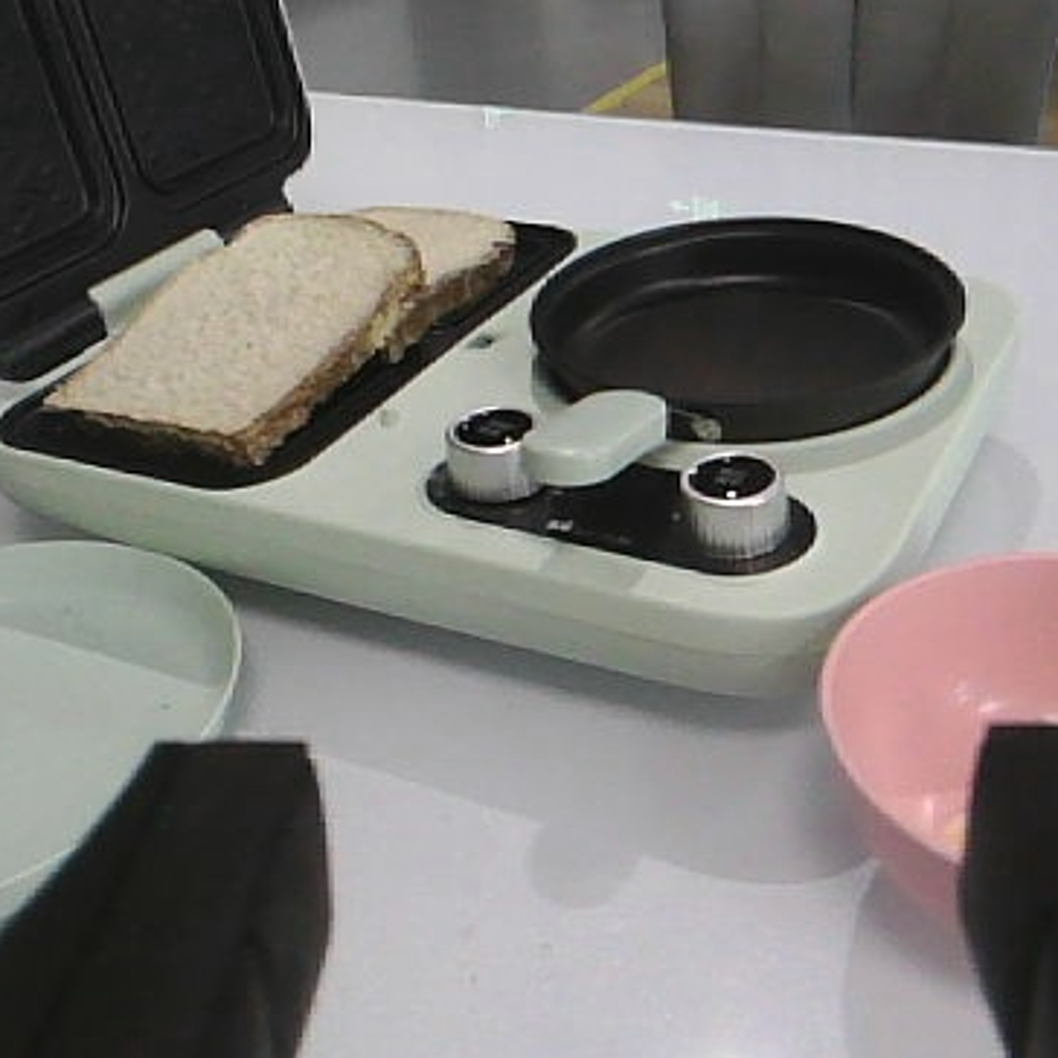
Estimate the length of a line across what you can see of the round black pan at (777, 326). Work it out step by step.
Actual span ≈ 15.7 cm
Opposite edges: (533, 329), (957, 329)
Span in the image = 957 - 533 = 424 px
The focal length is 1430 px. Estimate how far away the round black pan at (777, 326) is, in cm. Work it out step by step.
Depth = focal length × actual span / span in the image = 1430 × 15.7 / 424 = 53.0 cm
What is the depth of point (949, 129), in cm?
177.0
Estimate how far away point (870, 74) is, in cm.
180.2
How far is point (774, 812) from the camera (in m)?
0.418
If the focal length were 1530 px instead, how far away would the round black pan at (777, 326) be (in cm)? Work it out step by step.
Depth = focal length × actual span / span in the image = 1530 × 15.7 / 424 = 56.7 cm
